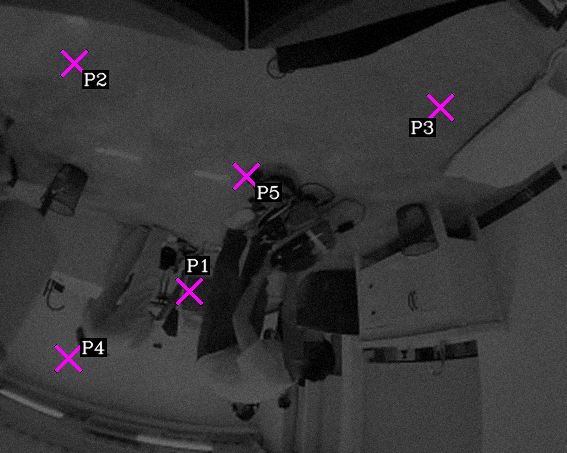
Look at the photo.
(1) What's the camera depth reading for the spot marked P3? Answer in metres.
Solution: 0.41 metres.
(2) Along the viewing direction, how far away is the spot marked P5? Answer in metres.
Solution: 1.35 metres.
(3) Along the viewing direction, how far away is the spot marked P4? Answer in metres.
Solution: 3.52 metres.
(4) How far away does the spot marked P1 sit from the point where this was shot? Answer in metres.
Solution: 3.27 metres.
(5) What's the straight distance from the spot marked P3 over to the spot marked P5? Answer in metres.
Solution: 1.06 metres.
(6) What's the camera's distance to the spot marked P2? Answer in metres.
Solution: 0.69 metres.
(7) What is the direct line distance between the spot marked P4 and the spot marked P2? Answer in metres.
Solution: 4.94 metres.
